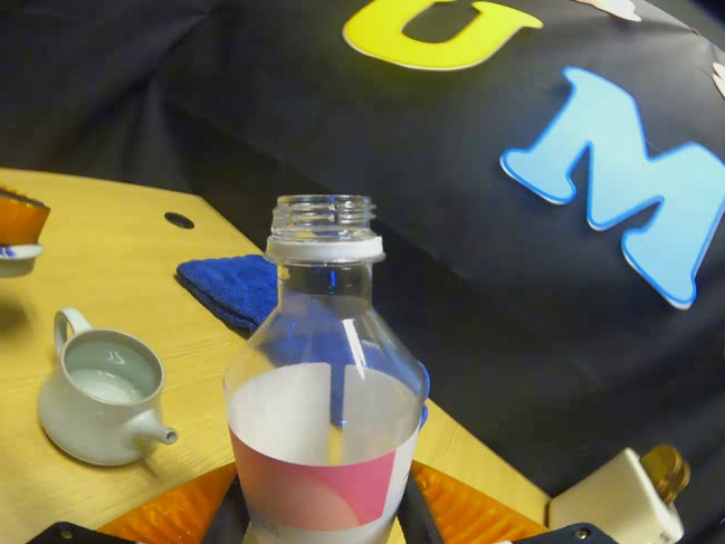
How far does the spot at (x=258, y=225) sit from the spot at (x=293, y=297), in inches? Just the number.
24.3

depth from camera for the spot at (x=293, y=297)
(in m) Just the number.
0.091

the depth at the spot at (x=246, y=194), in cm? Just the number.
66.7

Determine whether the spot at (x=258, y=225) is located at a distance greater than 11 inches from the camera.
Yes

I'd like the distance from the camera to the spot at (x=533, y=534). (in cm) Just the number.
6.8

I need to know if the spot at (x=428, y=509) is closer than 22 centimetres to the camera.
Yes

